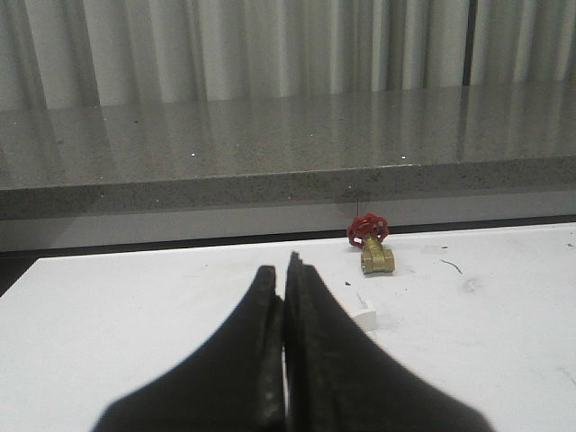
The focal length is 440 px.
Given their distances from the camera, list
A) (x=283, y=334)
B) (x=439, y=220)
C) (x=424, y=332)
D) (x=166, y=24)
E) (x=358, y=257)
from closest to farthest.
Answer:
(x=283, y=334)
(x=424, y=332)
(x=358, y=257)
(x=439, y=220)
(x=166, y=24)

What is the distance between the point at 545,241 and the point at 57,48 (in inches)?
45.35

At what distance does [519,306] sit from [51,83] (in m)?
1.166

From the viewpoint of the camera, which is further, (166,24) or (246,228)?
(166,24)

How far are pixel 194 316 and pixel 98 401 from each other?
11.8 cm

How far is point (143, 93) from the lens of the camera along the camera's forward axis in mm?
1205

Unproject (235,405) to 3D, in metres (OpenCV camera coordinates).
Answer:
(-0.007, 0.028, 0.059)

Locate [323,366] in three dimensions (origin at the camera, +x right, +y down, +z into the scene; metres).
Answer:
(0.006, 0.027, 0.071)

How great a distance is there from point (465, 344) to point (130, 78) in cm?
107.5

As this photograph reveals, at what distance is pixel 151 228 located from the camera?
23.13 inches

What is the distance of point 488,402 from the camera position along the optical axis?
0.328 m

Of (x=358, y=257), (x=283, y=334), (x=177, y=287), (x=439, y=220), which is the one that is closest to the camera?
(x=283, y=334)

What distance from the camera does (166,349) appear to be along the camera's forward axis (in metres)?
0.401

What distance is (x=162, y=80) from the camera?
117.5 centimetres

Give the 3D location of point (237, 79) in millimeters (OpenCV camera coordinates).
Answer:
(-139, -313, 1190)

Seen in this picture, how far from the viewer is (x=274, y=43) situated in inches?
45.06

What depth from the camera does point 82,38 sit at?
1.140 meters

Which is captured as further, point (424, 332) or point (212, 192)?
point (212, 192)

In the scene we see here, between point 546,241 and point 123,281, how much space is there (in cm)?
51.1

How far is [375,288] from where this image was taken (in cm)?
47.3

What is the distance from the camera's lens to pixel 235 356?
7.5cm

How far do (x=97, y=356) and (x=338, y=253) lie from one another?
287mm

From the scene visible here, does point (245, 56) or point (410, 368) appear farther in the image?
point (245, 56)
